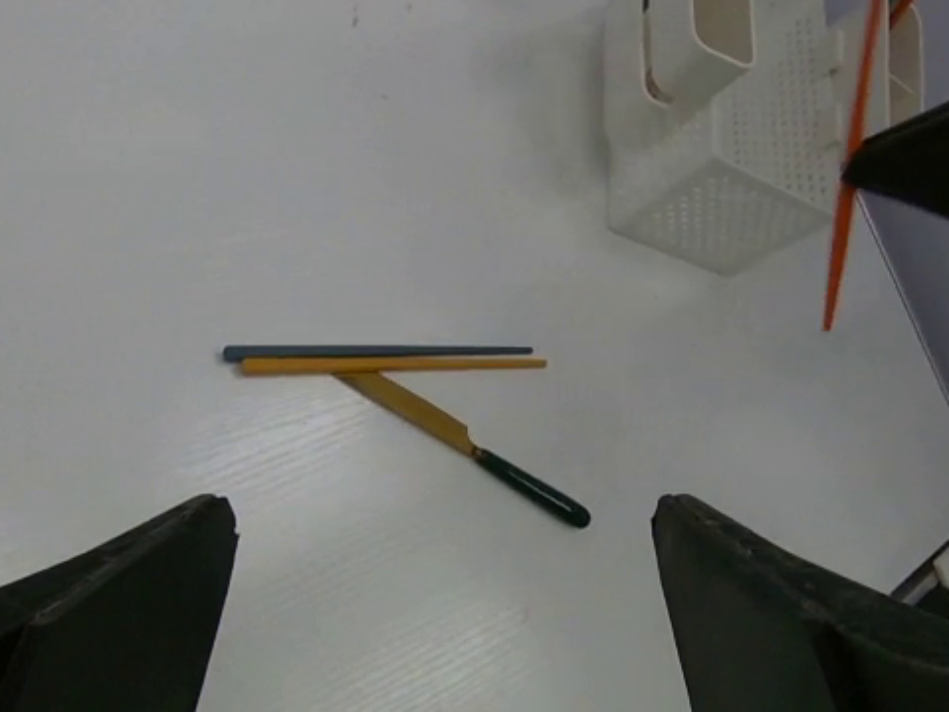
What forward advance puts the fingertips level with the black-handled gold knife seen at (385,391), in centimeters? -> About 19.8 cm, forward only.
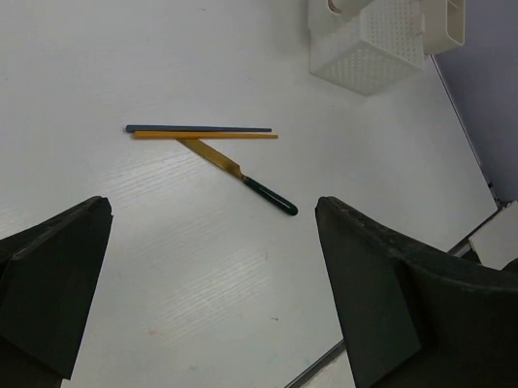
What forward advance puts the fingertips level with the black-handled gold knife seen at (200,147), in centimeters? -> About 20.5 cm, forward only.
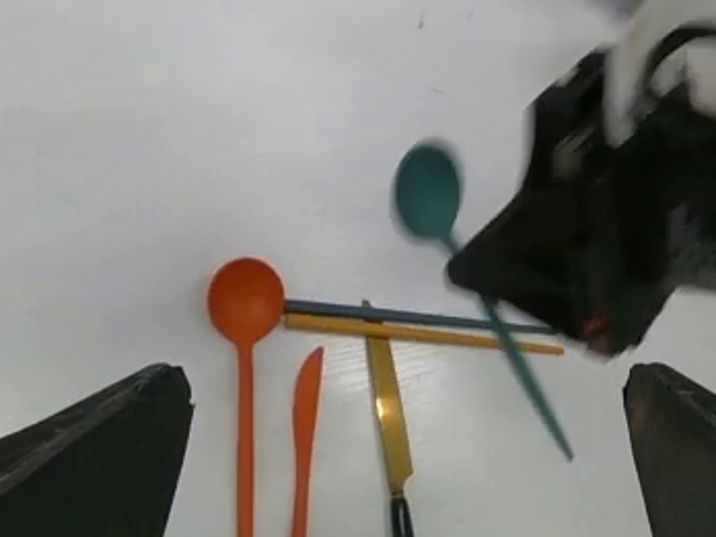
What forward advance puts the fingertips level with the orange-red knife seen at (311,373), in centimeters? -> About 16.3 cm, forward only.
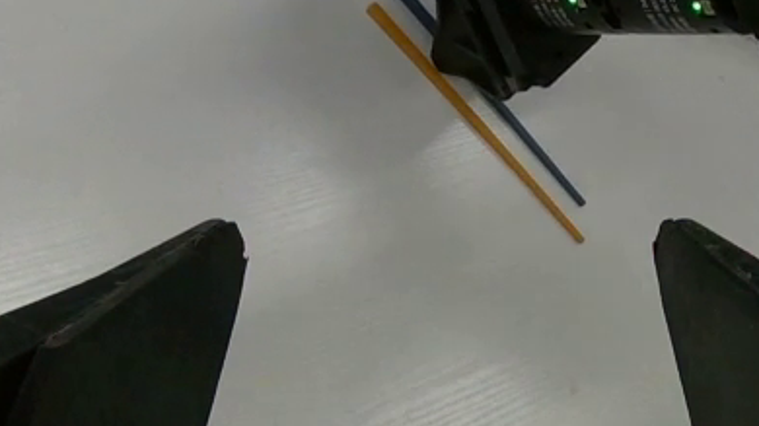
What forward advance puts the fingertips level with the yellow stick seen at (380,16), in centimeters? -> About 25.1 cm, forward only.
